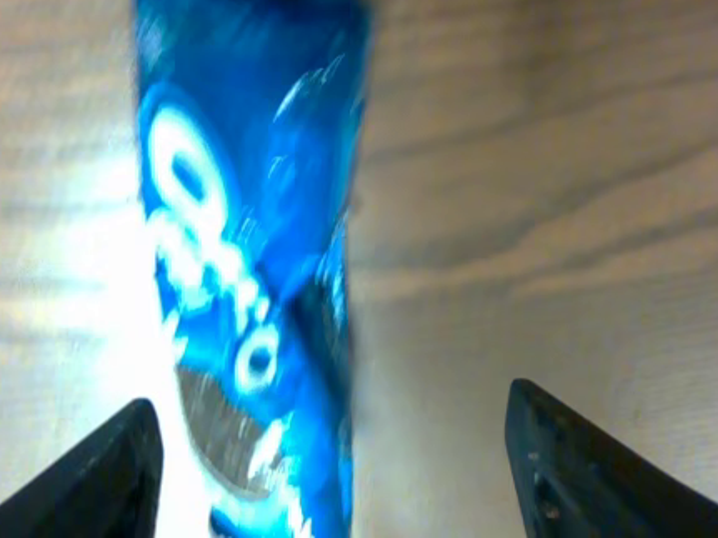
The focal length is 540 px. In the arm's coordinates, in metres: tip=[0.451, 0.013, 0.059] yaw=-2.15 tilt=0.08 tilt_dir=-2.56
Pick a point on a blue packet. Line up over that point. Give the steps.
Blue packet: pixel (252, 30)
Going straight down, the gripper lands at: (304, 306)
Offset right in the image ~ -0.009 m
Offset up in the image ~ 0.062 m
Image right, in the arm's axes = (cos(yaw), sin(yaw)) = (cos(-2.15), sin(-2.15)) = (-0.547, -0.837)
Image up, in the arm's axes = (-sin(yaw), cos(yaw)) = (0.837, -0.547)
Move = offset right * image right + offset up * image up = -0.009 * (-0.547, -0.837) + 0.062 * (0.837, -0.547) = (0.057, -0.026) m
New position = tip + move = (0.451, 0.013) + (0.057, -0.026) = (0.508, -0.013) m
Length of the move = sqrt(0.057**2 + (-0.026)**2) = 0.063 m
Lined up before the move (within 0.02 m)? 0.063 >= 0.02, so no
